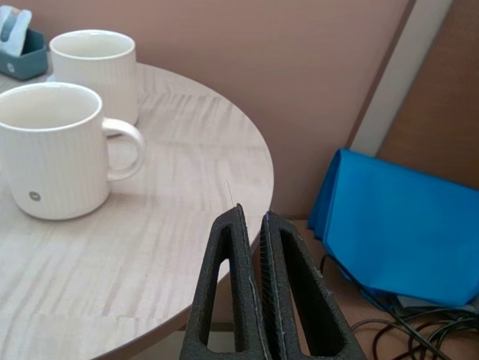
Operator: Suppose the image is mirrored so that its top and bottom trade places. Is the mug at 33,106 then on the right or left side?
A: right B: left
Robot: B
Operator: If the mug at 33,106 gets towed away from the middle of the image, which side goes first, left or right?
A: right B: left
Robot: B
